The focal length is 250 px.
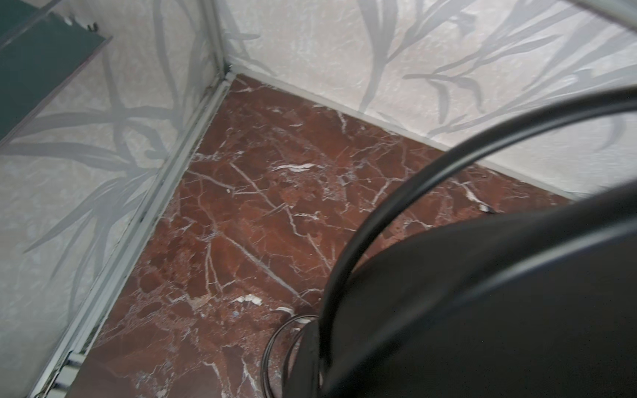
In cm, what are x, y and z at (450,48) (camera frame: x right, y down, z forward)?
(26.7, -28.4, 48.9)

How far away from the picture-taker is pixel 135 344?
432 mm

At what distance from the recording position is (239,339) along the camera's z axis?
0.457 metres

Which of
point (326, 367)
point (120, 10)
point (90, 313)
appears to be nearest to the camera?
point (326, 367)

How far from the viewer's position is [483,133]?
0.062 meters

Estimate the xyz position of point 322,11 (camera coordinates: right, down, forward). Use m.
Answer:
(0.009, -0.354, 0.501)

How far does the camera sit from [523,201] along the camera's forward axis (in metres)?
0.664

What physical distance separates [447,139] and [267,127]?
0.497m

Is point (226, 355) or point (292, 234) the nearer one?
point (226, 355)

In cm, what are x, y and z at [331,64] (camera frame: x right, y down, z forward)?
(3.4, -30.3, 59.9)

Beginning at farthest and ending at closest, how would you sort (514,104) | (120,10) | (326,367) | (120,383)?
(514,104)
(120,383)
(120,10)
(326,367)

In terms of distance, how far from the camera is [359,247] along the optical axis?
78 mm

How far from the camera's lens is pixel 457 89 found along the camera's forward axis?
1.830 feet

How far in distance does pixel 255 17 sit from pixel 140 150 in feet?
1.174

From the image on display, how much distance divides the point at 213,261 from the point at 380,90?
0.532 meters

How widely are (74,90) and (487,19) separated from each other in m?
0.660

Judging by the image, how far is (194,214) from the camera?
0.517 m

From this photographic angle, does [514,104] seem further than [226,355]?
Yes

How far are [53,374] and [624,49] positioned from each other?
108.1cm

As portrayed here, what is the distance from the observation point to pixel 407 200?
7.1cm

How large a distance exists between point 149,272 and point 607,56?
0.904 metres

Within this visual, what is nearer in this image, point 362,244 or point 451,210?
point 362,244

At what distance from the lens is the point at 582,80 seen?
46.6 cm
